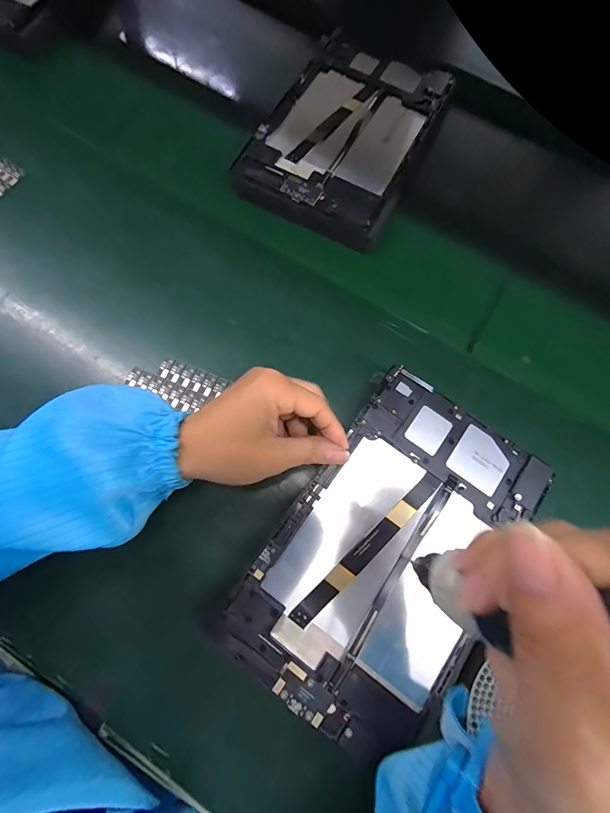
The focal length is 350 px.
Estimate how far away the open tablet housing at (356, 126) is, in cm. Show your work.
Endpoints: (385, 59), (295, 223)
Real size: about 19.8 cm
Size in pixels = sqrt((385 - 295)^2 + (223 - 59)^2) = 187 px
Distance from the camera = focal length * real size / size in pixels = 350 * 19.8 / 187 = 37.1 cm
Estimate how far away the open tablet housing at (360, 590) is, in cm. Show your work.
Endpoints: (483, 424), (288, 711)
Real size: about 25.3 cm
Size in pixels = sqrt((483 - 288)^2 + (711 - 424)^2) = 347 px
Distance from the camera = focal length * real size / size in pixels = 350 * 25.3 / 347 = 25.5 cm
